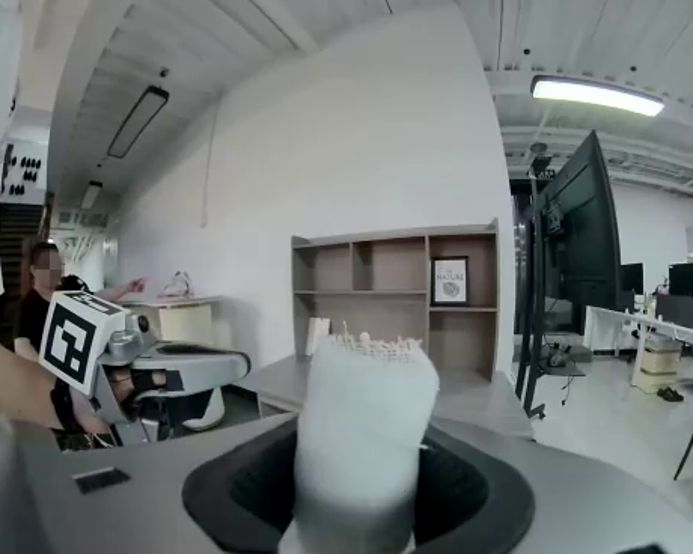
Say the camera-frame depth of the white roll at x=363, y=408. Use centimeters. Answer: 6.1
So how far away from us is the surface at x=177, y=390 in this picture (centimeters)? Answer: 15.9
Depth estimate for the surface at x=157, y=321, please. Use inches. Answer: 41.2
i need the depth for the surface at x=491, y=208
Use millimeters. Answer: 834
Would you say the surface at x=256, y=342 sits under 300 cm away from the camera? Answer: Yes.
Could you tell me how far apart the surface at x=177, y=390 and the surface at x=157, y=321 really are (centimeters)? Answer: 126.9
